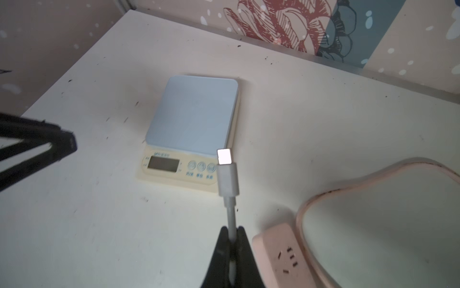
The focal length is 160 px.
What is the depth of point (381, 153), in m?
0.225
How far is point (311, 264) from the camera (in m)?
0.190
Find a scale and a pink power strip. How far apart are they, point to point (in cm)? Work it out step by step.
Scale: pixel (194, 122), depth: about 24.4 cm
Pink power strip: pixel (281, 263), depth: about 16.5 cm
Gap across the image: about 17.9 cm
Depth gap = 24.4 - 16.5 = 7.9 cm
Straight-line distance = sqrt(gap across the image^2 + depth gap^2) = sqrt(17.9^2 + 7.9^2) = 19.6 cm
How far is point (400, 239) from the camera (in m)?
0.187
